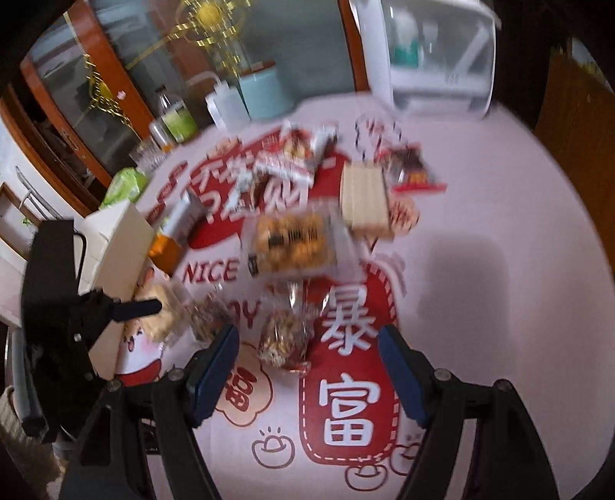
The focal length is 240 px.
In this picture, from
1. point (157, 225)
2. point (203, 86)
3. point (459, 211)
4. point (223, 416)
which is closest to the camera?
point (223, 416)

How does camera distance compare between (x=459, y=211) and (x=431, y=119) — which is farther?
(x=431, y=119)

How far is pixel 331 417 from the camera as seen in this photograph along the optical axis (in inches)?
7.14

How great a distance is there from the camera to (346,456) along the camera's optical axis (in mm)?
159

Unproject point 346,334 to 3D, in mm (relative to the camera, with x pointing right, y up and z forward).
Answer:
(36, -67, 217)

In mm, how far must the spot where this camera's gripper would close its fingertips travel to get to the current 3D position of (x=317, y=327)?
101

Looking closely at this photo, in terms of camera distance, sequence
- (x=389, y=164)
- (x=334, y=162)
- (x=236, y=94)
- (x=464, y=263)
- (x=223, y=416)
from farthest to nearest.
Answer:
1. (x=236, y=94)
2. (x=334, y=162)
3. (x=389, y=164)
4. (x=464, y=263)
5. (x=223, y=416)

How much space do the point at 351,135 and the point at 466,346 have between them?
36.9 centimetres

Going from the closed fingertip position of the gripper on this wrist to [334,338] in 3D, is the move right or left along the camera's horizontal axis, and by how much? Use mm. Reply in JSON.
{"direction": "right", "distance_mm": 24}

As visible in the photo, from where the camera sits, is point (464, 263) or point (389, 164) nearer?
point (464, 263)

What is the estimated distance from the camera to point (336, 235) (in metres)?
0.234

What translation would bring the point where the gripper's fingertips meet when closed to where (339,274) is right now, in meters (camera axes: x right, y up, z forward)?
(0.029, 0.028, 0.094)

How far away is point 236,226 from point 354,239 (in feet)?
0.540

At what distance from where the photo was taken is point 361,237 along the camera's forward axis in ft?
0.867

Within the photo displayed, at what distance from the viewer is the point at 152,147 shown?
50.1cm

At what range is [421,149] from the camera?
1.034ft

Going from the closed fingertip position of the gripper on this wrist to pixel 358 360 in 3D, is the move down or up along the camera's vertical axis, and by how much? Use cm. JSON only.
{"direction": "down", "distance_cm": 5.3}

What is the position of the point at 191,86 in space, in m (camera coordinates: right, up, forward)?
(-0.329, 0.502, 0.458)

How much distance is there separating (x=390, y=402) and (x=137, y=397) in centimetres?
19.6

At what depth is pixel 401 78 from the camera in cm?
28.3

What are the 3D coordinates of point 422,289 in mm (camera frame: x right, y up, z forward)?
(116, -25, 219)

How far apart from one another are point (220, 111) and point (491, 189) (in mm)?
574

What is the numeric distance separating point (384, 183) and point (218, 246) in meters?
0.240

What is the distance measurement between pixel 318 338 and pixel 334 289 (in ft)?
0.176

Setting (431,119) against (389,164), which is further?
(431,119)

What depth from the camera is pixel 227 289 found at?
0.272m

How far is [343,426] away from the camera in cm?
17.5
